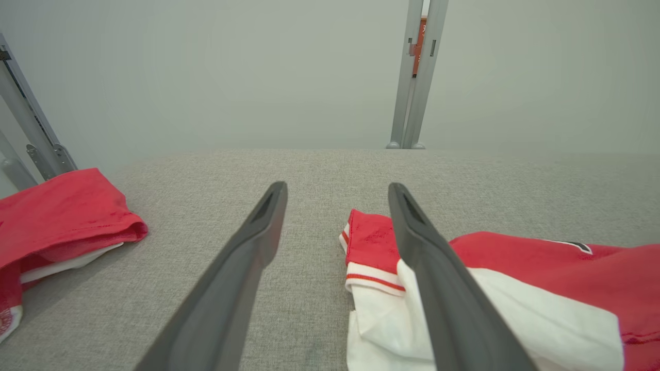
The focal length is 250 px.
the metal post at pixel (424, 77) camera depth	612 millimetres
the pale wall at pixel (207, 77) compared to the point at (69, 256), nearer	the point at (69, 256)
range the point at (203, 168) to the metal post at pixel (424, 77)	538 millimetres
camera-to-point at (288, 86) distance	631 millimetres
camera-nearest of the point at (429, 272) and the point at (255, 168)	the point at (429, 272)
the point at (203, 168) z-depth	344 millimetres
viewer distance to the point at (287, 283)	193 millimetres
